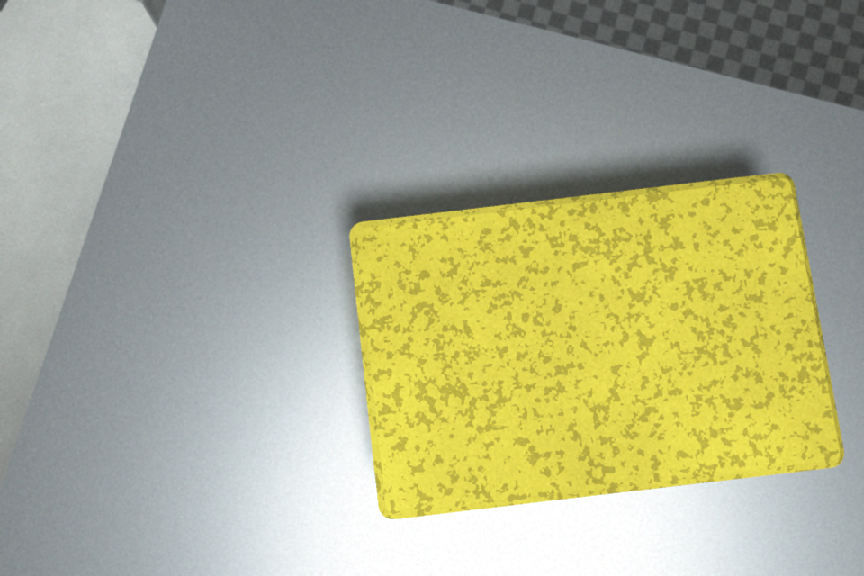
The physical length of the sponge seen at (591, 346) comes to roughly 108 millimeters.
The z-distance from the camera to the sponge seen at (591, 346) is 184 millimeters.
Measured across, the sponge seen at (591, 346) comes to 70 millimeters.
